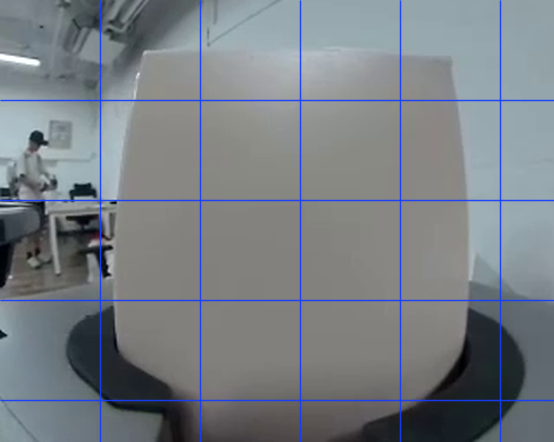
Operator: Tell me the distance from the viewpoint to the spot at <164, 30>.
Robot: Approx. 2.16 m.
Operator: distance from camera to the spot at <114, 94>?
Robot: Approx. 3.45 m.
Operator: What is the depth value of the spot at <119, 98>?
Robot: Approx. 3.27 m.
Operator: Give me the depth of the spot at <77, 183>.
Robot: Approx. 4.64 m.
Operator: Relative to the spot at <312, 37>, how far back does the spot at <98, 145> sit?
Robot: Approx. 3.27 m.
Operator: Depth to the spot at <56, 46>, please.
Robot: Approx. 2.68 m.
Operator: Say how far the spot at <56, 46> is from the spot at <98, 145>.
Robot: Approx. 2.01 m.
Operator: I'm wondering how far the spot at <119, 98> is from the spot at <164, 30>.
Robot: Approx. 1.63 m.
